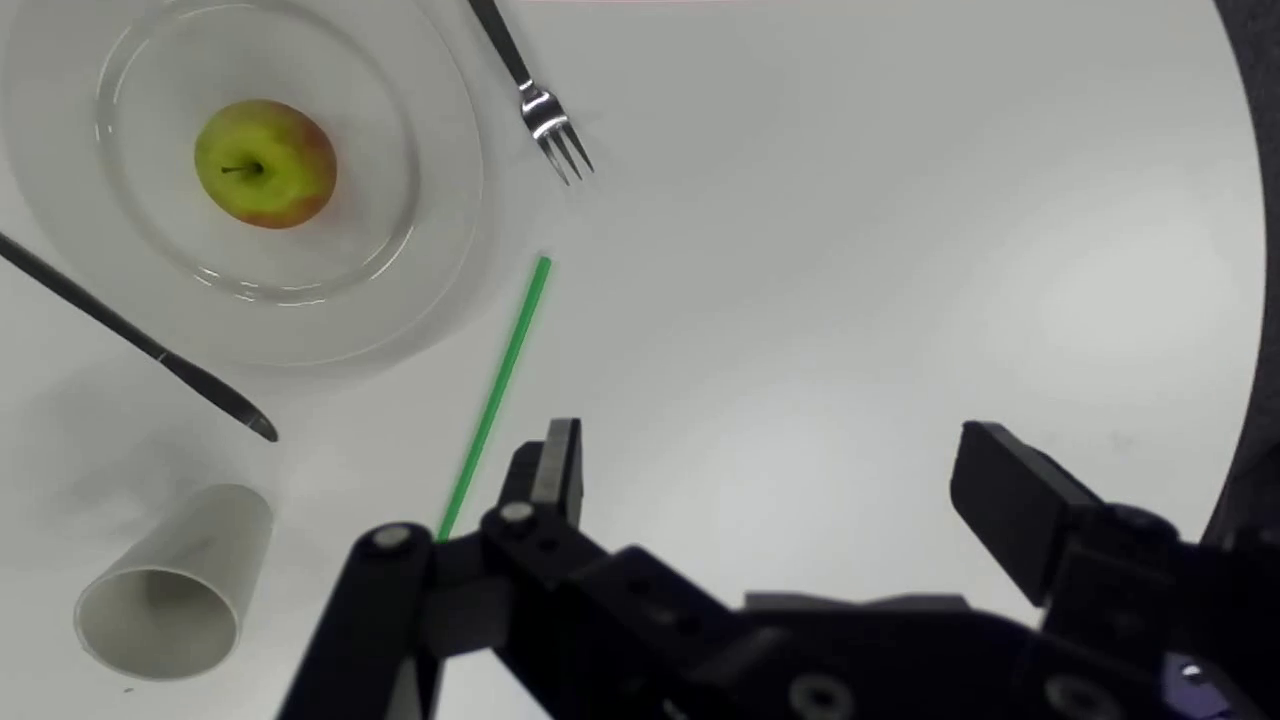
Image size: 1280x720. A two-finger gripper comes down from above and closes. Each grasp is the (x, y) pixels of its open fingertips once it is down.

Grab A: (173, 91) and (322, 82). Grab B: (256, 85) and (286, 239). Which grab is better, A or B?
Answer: B

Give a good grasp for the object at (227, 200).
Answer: [[223, 83], [311, 239]]

